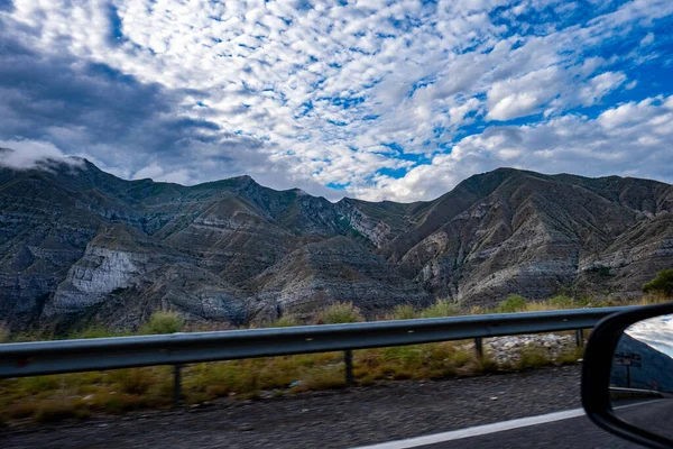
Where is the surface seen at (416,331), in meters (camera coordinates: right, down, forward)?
(1.07, 1.43, 6.23)

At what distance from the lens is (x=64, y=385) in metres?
5.36

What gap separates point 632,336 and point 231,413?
3919mm

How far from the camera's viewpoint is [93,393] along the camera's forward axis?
17.4 feet

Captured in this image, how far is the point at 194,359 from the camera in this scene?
206 inches

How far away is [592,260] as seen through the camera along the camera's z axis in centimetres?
7931

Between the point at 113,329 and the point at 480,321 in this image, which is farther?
the point at 113,329

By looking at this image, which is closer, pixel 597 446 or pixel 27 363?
pixel 597 446

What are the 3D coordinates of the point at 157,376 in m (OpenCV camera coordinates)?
(-2.20, 1.87, 5.75)

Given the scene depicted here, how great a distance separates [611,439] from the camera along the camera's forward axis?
3715 mm

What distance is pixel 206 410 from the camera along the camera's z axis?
195 inches

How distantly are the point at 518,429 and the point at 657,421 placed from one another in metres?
2.69

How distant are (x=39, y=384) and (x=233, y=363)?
222 centimetres

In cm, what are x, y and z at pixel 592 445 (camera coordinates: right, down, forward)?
(201, 173, 366)

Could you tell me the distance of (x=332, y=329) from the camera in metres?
5.78

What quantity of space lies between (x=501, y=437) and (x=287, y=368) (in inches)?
125

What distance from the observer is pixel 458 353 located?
23.3ft

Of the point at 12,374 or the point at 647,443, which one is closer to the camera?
the point at 647,443

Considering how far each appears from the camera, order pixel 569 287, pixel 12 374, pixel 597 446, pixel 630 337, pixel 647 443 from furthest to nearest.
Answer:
pixel 569 287 → pixel 12 374 → pixel 597 446 → pixel 630 337 → pixel 647 443

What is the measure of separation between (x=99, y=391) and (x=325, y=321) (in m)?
4.40

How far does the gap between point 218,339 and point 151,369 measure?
1.27 metres

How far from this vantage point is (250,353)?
5.46m

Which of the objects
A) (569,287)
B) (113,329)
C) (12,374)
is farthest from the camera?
(569,287)
